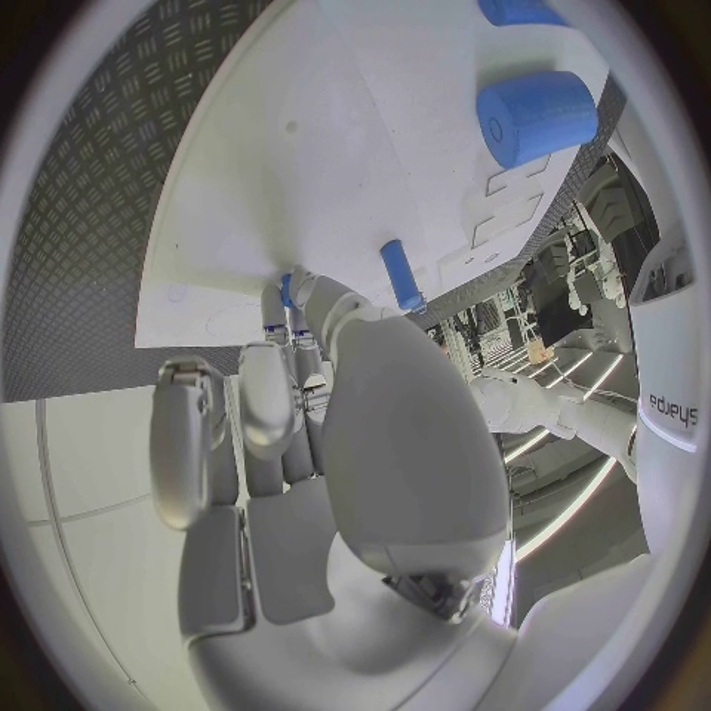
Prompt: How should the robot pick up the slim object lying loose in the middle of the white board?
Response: Pinch it gently across its narrow sides between the thumb and a finger, then lift straight off the board.

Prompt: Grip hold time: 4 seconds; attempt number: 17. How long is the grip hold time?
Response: 4 seconds

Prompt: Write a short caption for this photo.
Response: Robot hand working over a white board

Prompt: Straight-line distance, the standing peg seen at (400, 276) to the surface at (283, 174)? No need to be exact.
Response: 0.09 meters

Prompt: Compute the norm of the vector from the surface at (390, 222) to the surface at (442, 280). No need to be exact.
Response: 0.17 meters

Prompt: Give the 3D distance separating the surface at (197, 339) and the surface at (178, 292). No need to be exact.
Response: 0.08 meters

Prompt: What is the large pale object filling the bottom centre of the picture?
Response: It is a grey robotic hand with jointed fingers and a thumb.

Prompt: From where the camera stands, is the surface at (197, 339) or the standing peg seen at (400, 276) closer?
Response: the standing peg seen at (400, 276)

